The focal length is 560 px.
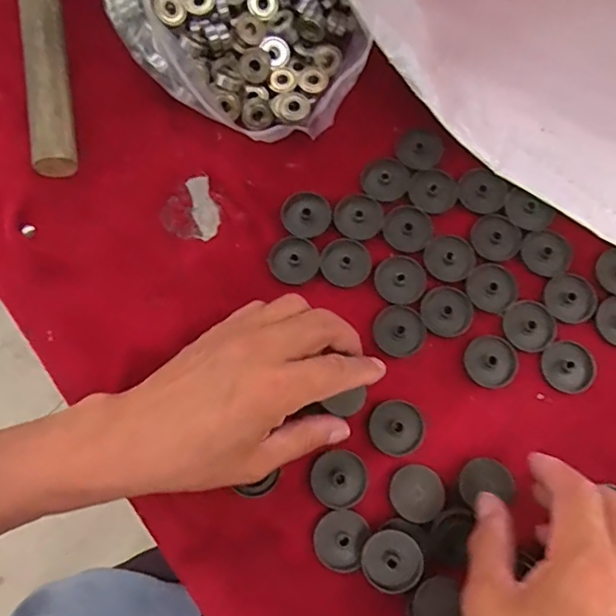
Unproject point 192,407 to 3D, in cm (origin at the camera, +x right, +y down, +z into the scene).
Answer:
(-5.6, 4.9, 27.5)

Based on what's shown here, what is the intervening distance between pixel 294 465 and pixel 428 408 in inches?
3.53

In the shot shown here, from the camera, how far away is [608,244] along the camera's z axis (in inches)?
14.89

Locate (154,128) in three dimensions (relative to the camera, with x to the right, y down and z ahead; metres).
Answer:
(-0.109, -0.128, 0.403)

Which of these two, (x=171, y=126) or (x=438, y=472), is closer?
(x=438, y=472)

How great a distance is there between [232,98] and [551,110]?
22.7 cm

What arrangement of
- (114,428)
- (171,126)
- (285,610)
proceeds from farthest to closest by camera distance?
(171,126) > (285,610) > (114,428)

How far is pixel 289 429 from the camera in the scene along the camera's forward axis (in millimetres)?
311

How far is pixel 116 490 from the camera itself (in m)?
0.279

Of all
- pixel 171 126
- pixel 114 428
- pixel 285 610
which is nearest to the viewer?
pixel 114 428

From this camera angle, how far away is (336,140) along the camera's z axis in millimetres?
396

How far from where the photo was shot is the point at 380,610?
32.1cm

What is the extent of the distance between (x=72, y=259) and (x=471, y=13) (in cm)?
32.9

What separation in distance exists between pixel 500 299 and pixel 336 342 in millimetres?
123

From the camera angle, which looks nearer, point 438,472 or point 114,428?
point 114,428

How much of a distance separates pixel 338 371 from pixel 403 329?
0.077 metres

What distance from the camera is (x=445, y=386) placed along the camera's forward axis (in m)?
0.356

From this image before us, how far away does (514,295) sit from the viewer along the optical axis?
0.368 metres

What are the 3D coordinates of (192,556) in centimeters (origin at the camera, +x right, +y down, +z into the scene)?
(-6.7, 14.4, 32.7)

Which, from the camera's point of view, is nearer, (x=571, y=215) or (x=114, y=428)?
(x=114, y=428)

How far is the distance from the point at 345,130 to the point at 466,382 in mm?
190

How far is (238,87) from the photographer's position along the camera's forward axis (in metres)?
0.391

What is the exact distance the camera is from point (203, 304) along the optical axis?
36.6 cm
